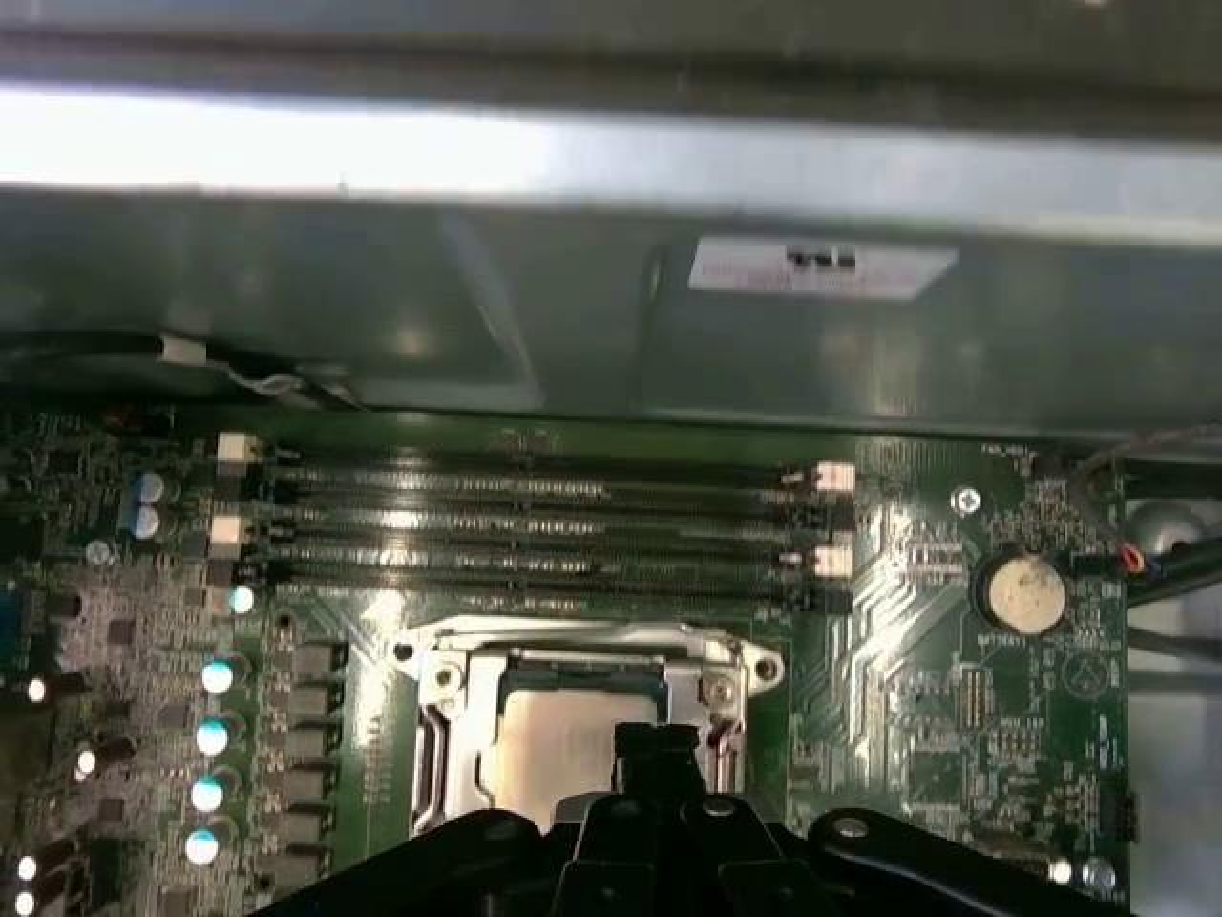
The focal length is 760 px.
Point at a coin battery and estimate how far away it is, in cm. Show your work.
Pixel: (1024, 593)
Edge pixels: (991, 613), (1063, 577)
Size in pixels = √((1063 - 991)² + (613 - 577)²) = 80 px
Actual size ≈ 2.1 cm
Distance = focal length · actual size / size in pixels = 760 · 2.1 / 80 = 19.9 cm
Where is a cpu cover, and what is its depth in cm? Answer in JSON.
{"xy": [592, 656], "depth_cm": 19.4}
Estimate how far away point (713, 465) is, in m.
0.199
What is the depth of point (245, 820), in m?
0.192
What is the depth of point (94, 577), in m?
0.198
